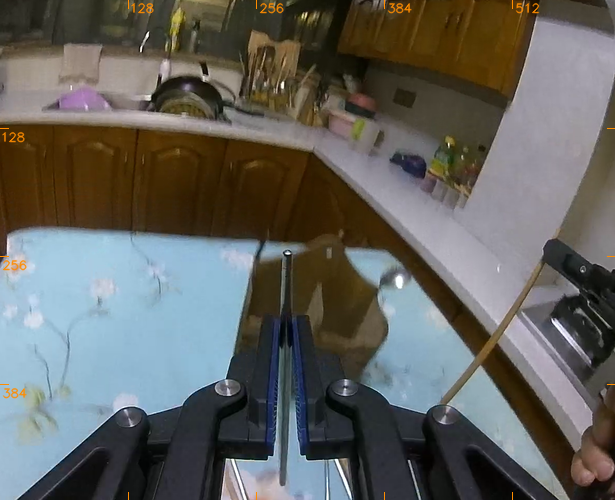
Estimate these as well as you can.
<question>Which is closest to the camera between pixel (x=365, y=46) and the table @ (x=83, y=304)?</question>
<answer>The table @ (x=83, y=304).</answer>
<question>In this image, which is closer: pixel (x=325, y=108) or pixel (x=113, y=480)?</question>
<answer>Pixel (x=113, y=480).</answer>
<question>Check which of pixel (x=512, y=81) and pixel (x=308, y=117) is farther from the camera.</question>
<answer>Pixel (x=308, y=117).</answer>
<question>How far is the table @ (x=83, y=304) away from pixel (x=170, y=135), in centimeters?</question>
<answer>91.3 cm.</answer>
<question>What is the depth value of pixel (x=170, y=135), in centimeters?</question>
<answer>110.1 cm.</answer>
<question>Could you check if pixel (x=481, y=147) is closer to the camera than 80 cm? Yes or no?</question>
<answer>No.</answer>
